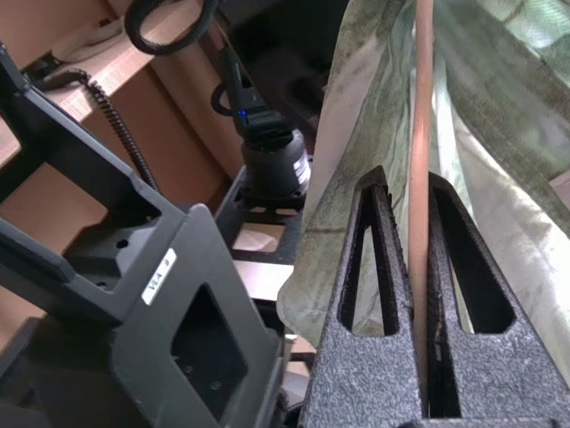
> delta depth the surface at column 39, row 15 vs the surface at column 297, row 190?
By about 904mm.
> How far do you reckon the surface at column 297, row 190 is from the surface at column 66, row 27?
Looks like 1322mm.
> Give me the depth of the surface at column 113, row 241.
Somewhere near 334mm.
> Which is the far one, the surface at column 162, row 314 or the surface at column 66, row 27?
The surface at column 66, row 27, it's more distant.
